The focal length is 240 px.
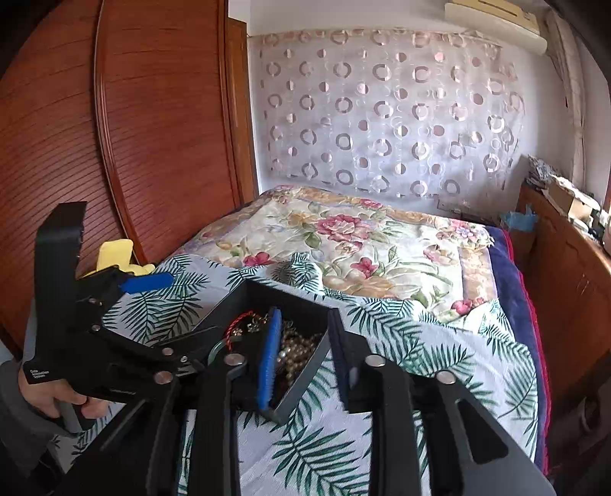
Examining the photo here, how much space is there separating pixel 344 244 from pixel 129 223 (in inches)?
35.51

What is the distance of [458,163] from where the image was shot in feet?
4.82

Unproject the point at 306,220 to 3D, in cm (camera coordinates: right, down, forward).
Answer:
(1.3, -18.2, 115.9)

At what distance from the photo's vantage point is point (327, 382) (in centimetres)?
23.2

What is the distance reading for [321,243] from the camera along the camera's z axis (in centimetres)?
97.8

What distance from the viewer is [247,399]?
6.5cm

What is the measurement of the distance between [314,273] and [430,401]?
659mm

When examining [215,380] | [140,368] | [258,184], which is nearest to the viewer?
[215,380]

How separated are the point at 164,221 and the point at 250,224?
408 millimetres

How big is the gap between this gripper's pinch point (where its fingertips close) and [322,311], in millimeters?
128

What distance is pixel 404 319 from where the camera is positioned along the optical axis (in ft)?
0.97

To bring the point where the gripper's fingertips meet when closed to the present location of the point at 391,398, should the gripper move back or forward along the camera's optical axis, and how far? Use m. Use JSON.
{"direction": "back", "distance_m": 0.071}

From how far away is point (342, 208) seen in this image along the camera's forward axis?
4.179 feet

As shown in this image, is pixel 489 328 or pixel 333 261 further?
pixel 333 261

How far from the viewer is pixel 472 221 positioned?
1.59 m

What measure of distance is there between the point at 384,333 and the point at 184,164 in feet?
3.55

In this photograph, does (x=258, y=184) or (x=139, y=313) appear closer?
(x=139, y=313)

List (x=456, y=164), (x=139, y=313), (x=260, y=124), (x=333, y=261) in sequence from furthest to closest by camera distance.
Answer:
(x=260, y=124) > (x=456, y=164) > (x=333, y=261) > (x=139, y=313)

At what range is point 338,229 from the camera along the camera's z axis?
1.09 m

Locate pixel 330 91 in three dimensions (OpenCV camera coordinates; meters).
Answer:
(0.214, -1.371, 1.586)

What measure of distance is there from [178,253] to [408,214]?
116.2cm

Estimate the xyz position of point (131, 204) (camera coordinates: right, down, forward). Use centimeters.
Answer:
(-68.8, -21.2, 73.5)

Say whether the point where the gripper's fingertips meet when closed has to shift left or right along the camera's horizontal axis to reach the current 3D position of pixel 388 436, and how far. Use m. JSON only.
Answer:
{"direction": "right", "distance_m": 0.021}

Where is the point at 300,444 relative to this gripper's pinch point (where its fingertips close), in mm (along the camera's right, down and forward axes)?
(-5, 145, 45)

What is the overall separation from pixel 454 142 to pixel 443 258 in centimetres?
120.1

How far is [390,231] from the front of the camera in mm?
1067

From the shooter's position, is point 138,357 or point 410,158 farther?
point 410,158
